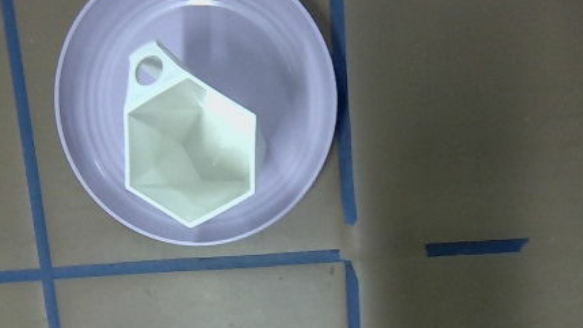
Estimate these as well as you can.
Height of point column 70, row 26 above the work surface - 0 millimeters.
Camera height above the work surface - 464 millimeters.
